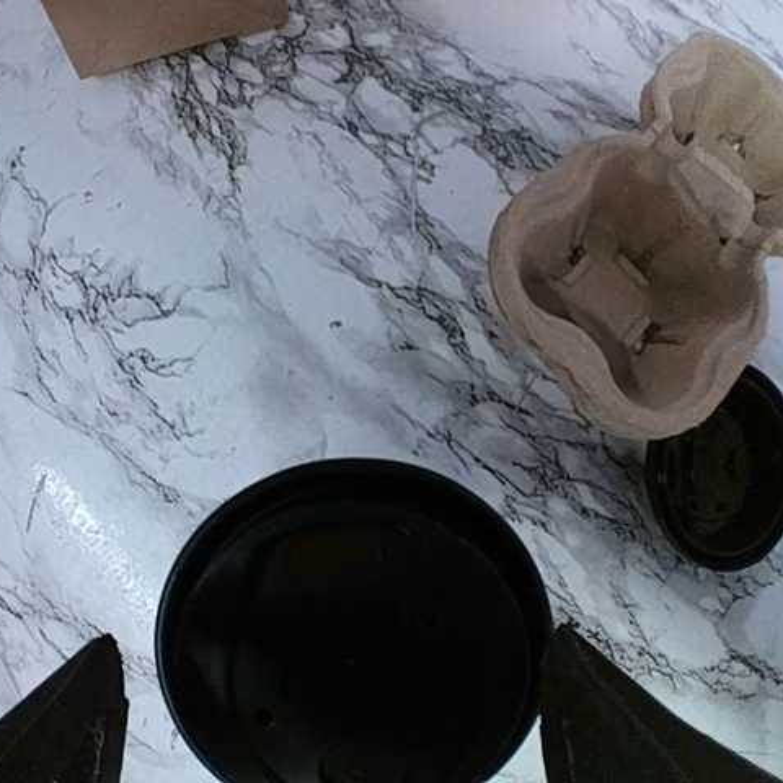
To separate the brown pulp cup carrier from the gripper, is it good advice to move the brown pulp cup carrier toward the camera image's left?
no
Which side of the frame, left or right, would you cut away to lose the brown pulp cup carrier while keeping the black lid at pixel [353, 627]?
right
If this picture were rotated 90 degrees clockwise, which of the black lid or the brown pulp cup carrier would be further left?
the black lid
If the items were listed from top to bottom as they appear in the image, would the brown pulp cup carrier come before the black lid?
yes
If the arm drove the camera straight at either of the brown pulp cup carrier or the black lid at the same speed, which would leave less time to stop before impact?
the black lid
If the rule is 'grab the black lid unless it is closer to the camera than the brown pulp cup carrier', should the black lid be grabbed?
no
